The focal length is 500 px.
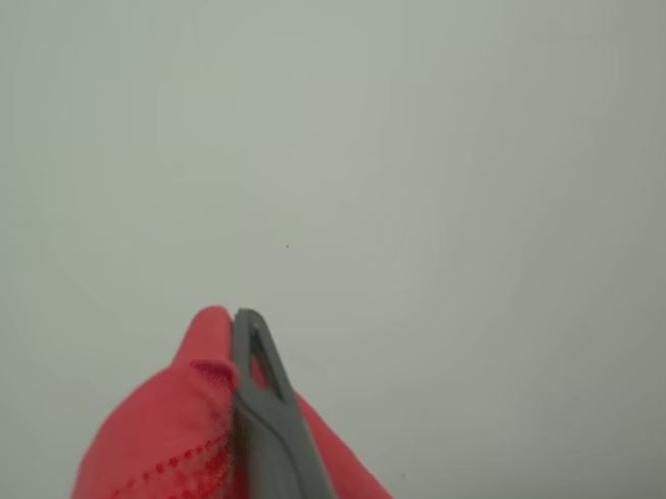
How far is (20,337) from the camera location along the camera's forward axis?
619 mm

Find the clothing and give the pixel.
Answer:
[154, 488]

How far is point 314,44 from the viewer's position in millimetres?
647

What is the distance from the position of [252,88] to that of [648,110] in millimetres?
496

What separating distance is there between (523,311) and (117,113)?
592 mm

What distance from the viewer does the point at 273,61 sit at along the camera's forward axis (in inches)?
25.27

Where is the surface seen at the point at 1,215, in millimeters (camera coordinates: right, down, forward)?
(-442, -49, 605)

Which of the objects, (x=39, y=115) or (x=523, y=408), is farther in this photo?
(x=523, y=408)

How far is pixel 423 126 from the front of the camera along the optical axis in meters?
0.675

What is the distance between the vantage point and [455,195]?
0.687m

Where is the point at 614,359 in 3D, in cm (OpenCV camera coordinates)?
(37.4, 15.0, 73.4)

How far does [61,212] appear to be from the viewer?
61.7 centimetres

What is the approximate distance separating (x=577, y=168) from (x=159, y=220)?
53.9 cm

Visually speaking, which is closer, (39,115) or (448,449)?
(39,115)

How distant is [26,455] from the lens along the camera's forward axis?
2.069ft

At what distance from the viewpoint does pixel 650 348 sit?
2.424 ft

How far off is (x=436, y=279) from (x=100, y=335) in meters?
0.460
